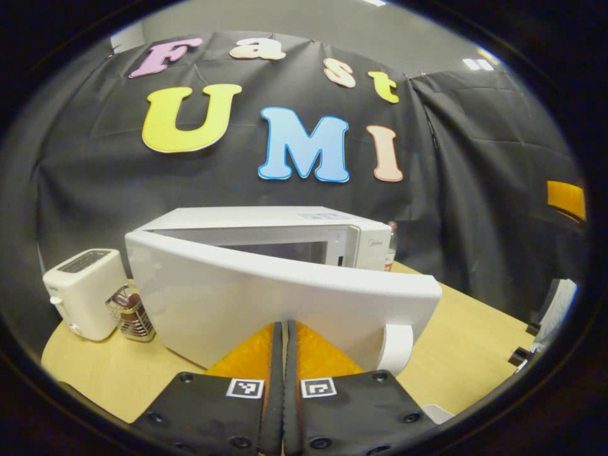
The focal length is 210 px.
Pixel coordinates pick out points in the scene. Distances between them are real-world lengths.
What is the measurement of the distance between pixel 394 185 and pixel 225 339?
3.097 feet

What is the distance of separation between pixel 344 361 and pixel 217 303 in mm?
125

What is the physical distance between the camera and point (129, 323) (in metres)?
0.24

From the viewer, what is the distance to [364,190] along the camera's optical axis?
2.676ft

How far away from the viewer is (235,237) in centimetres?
26.2

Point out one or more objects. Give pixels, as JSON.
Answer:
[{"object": "toaster", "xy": [83, 291]}, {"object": "microwave", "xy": [282, 253]}]

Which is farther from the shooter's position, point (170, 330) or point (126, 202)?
point (126, 202)

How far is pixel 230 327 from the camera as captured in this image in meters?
0.17

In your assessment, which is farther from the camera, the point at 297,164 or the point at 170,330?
the point at 297,164

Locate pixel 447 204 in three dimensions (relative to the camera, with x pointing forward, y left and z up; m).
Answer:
(0.951, -0.837, 0.153)

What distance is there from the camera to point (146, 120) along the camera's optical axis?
425 mm

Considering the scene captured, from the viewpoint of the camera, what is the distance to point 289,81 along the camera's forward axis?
0.62 m

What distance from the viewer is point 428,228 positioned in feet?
3.20

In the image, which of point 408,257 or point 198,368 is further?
point 408,257

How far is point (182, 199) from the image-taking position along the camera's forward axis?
547 millimetres

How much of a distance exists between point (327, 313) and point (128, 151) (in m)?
0.73

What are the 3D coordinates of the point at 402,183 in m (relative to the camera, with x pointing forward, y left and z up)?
(0.898, -0.492, 0.249)

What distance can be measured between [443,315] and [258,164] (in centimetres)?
77.0
